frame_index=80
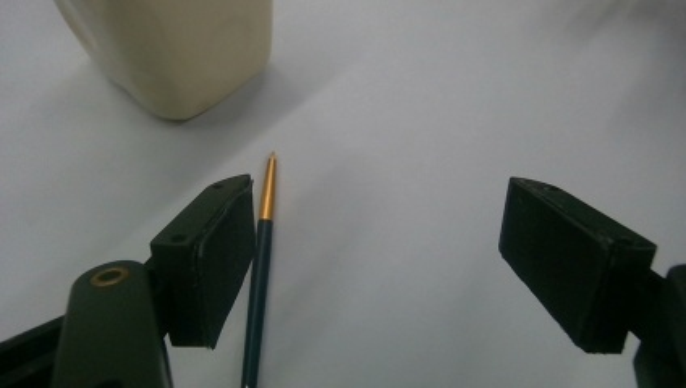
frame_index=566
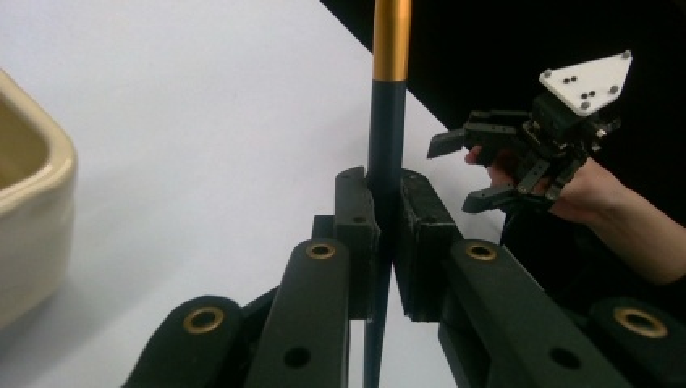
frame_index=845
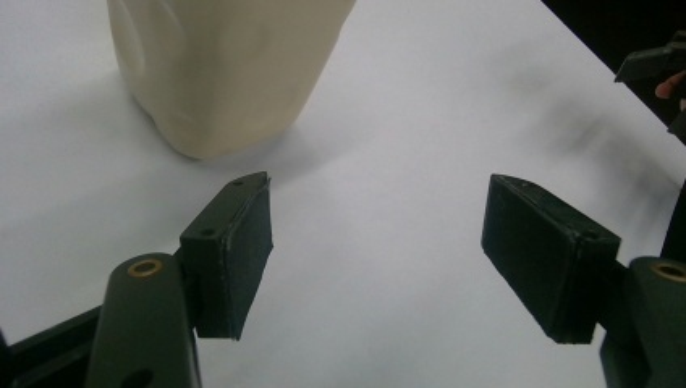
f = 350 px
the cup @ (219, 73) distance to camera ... 12.8 cm
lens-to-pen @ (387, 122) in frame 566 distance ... 8.8 cm
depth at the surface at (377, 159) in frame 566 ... 9.1 cm
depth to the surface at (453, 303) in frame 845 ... 21.7 cm
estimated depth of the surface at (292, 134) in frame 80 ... 20.3 cm
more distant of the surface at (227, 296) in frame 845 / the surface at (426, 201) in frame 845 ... the surface at (426, 201) in frame 845
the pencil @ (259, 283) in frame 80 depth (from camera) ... 16.4 cm
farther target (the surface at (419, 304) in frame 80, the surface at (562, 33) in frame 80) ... the surface at (562, 33) in frame 80
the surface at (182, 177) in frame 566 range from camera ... 25.9 cm
